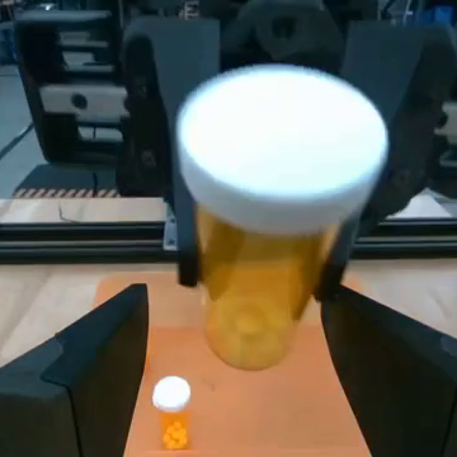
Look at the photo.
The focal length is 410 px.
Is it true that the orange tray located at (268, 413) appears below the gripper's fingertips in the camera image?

yep

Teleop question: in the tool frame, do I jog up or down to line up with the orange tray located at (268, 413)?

down

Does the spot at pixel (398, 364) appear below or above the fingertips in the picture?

below

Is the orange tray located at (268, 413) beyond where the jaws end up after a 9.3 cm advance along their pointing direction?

yep

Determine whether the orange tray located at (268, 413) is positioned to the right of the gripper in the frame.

yep

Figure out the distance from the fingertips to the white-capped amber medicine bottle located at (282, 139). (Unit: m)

0.067 m

